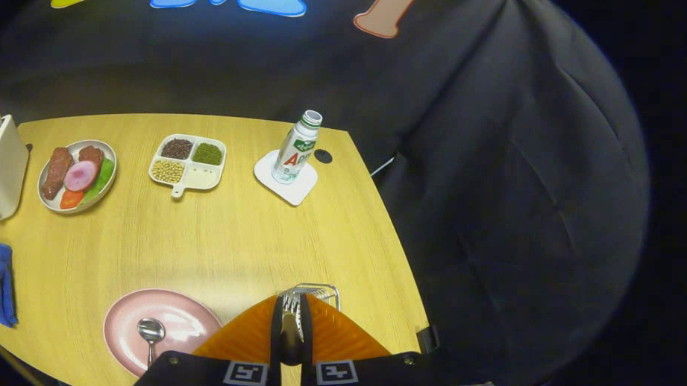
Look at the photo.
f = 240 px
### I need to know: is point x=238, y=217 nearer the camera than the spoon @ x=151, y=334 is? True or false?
false

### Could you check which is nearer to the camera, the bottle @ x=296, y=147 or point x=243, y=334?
point x=243, y=334

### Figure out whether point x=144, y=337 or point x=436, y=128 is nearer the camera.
point x=144, y=337

